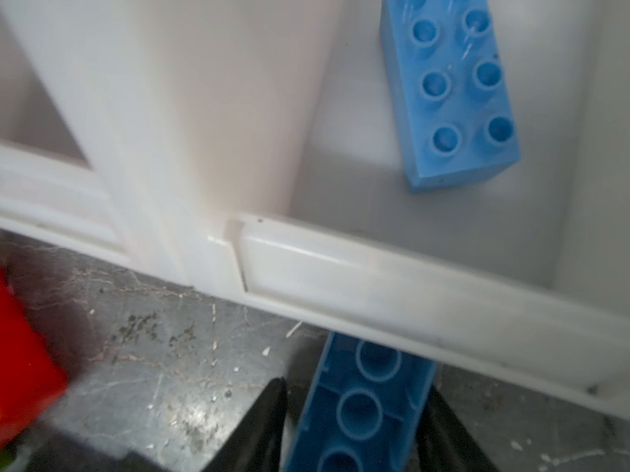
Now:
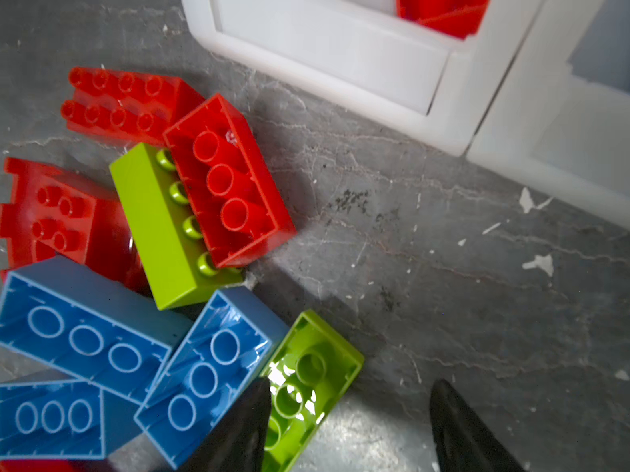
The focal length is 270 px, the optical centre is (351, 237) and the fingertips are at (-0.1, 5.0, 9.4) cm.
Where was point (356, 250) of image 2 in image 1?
[152, 387]
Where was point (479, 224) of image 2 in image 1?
[281, 327]
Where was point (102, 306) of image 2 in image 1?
out of view
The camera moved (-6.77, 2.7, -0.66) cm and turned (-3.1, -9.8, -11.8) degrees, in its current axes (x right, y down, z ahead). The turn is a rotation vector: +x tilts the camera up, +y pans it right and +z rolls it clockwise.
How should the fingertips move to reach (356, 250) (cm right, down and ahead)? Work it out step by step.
Match in image 1: (152, 387)
Lens distortion: small
Without the rotation = (152, 387) rotated by (3.1, 9.8, 11.8) degrees = (198, 321)
Parallax in x = 198 - 356 = -158 px
Pixels from centre = 198 - 351 = -153 px
Depth = (focal length * move right - pixels from centre * move ahead) / parallax = (270 * (-6.77) - (-153) * (-0.66)) / (-158) = (-1827.9 - 100.98) / (-158) = -1928.88 / (-158) = 12.2 cm
Right of the camera = (x - centre x) * depth / focal length = (356 - 351) * 12.2 / 270 = 0.2 cm
Down from the camera = (y - centre y) * depth / focal length = (250 - 237) * 12.2 / 270 = 0.6 cm
Offset = (right, down, depth) - fingertips = (0.2, 0.6, 12.2) - (-0.1, 5.0, 9.4) = (0.3, -4.4, 2.8) cm
Would closing now pinch that exact spot? no
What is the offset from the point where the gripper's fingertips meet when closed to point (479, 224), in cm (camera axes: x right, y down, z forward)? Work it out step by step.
Match in image 1: (281, 327)
Lens distortion: small
Without the rotation = (281, 327) rotated by (3.1, 9.8, 11.8) degrees = (315, 298)
Parallax in x = 315 - 479 = -164 px
Pixels from centre = 315 - 351 = -36 px
Depth = (focal length * move right - pixels from centre * move ahead) / parallax = (270 * (-6.77) - (-36) * (-0.66)) / (-164) = (-1827.9 - 23.76) / (-164) = -1851.66 / (-164) = 11.3 cm
Right of the camera = (x - centre x) * depth / focal length = (479 - 351) * 11.3 / 270 = 5.4 cm
Down from the camera = (y - centre y) * depth / focal length = (224 - 237) * 11.3 / 270 = -0.5 cm
Offset = (right, down, depth) - fingertips = (5.4, -0.5, 11.3) - (-0.1, 5.0, 9.4) = (5.5, -5.5, 1.9) cm
Would closing now pinch that exact spot? no
